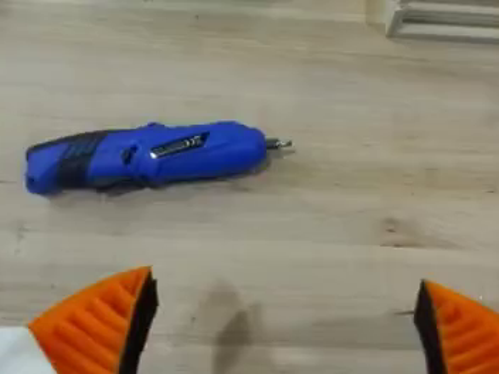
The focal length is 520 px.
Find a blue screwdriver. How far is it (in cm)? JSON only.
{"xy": [155, 155], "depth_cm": 43.5}
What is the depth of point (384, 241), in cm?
47.5
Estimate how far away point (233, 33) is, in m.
0.514
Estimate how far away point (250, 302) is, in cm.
45.6
